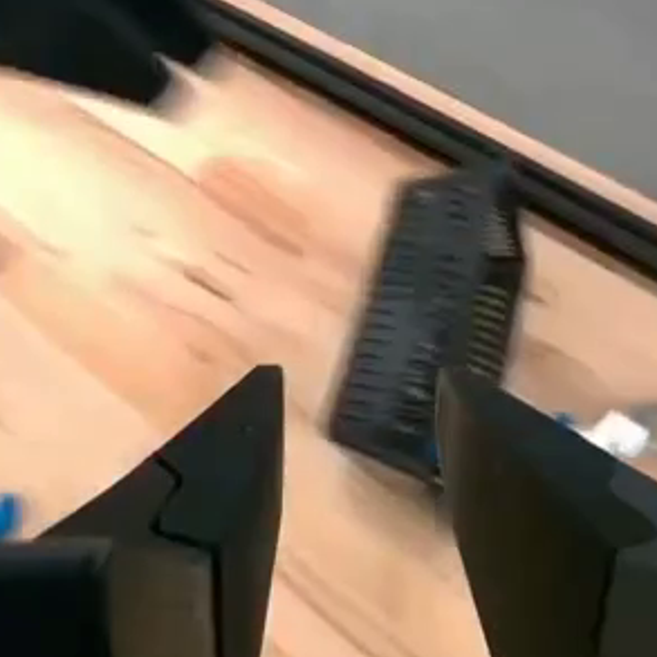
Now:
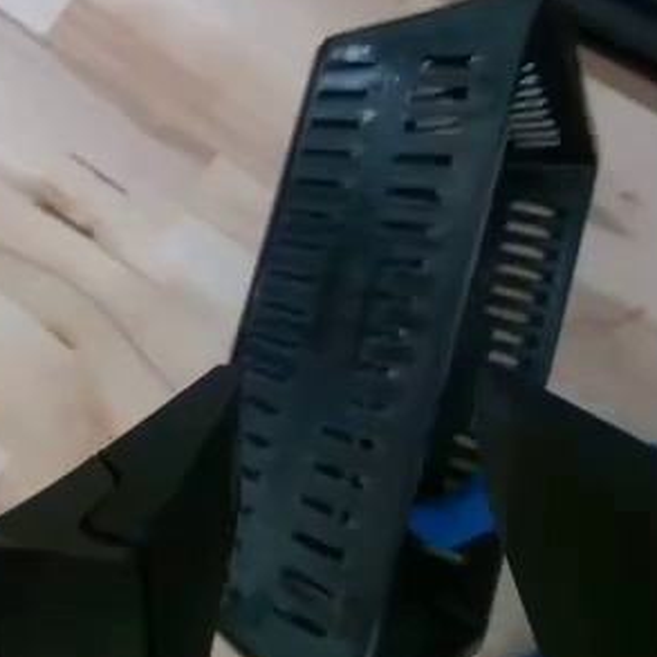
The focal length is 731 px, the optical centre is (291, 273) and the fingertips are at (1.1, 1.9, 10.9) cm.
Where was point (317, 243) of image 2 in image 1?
[397, 294]
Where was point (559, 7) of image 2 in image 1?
[513, 185]
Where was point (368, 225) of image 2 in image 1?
[422, 287]
